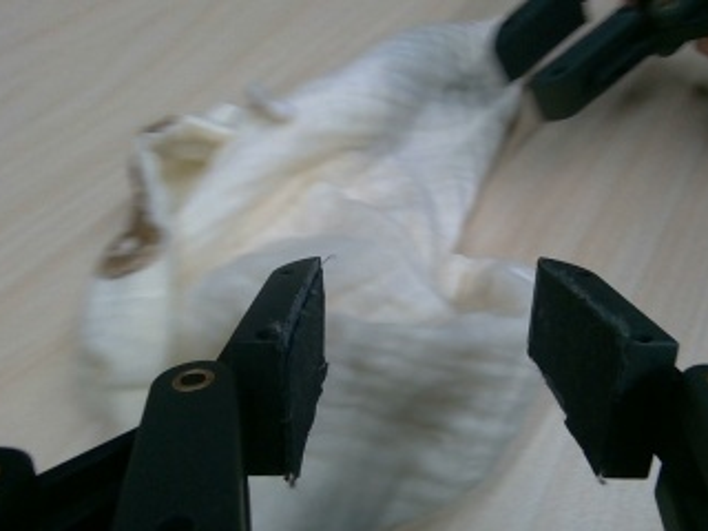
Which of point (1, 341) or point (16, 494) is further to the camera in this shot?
point (1, 341)

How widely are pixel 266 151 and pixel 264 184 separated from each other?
0.012m

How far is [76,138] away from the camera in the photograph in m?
0.212

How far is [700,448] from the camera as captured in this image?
0.057m

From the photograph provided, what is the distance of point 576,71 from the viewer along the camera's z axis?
0.162m

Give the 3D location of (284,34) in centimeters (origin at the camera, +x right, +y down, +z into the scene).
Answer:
(-3.7, -12.3, 25.8)

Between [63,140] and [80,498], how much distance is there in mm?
191

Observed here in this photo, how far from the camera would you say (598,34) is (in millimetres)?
165

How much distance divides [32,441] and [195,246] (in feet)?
0.244

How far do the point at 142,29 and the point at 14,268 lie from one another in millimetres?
144

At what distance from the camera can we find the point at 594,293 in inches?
3.16

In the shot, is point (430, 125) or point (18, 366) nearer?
point (18, 366)

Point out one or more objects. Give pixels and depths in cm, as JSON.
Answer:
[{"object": "cloth", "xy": [361, 222], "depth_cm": 17.7}]

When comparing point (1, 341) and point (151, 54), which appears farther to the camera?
point (151, 54)

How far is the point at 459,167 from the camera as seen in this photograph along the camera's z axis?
0.214 metres

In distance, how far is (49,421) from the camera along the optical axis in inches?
5.98

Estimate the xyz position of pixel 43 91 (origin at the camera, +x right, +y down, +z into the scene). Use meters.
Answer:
(-0.140, -0.079, 0.226)

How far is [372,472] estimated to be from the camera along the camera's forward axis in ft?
0.476
